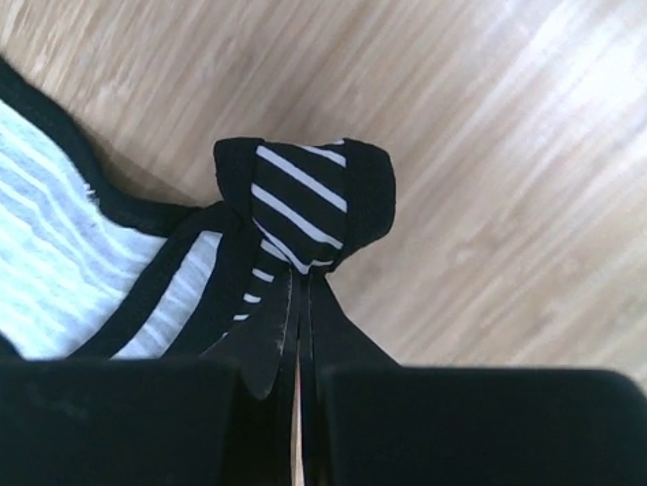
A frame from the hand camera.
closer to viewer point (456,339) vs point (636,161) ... point (636,161)
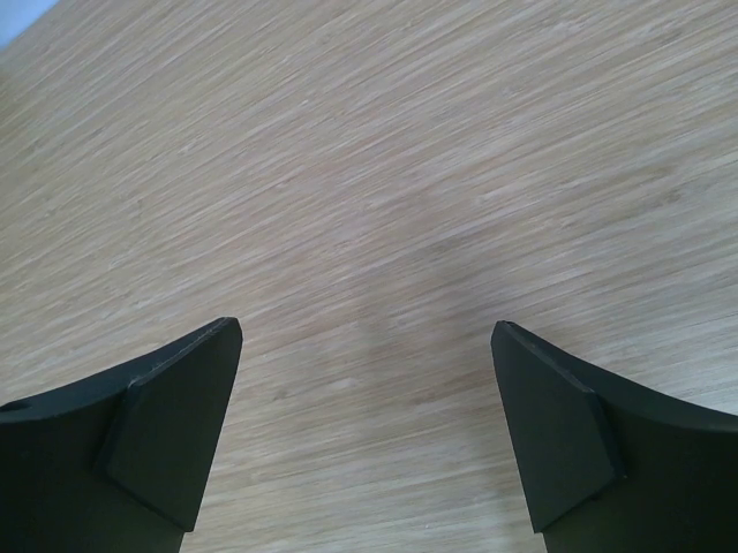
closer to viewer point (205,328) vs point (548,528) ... point (548,528)
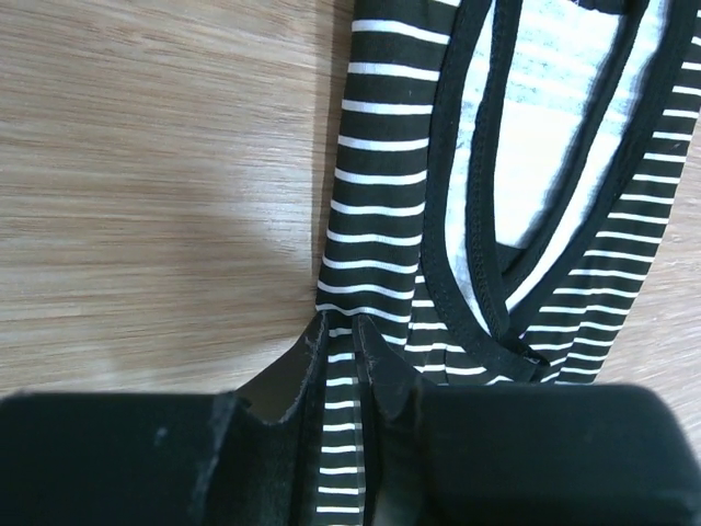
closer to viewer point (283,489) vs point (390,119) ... point (283,489)
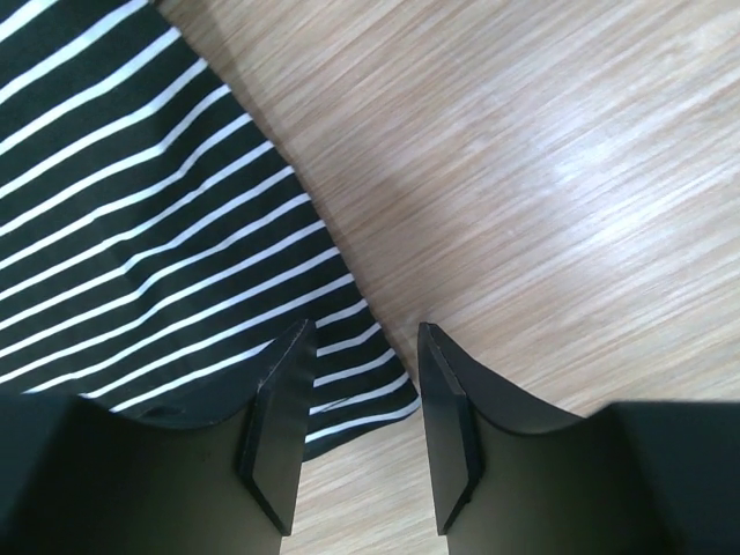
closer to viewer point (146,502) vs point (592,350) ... point (146,502)
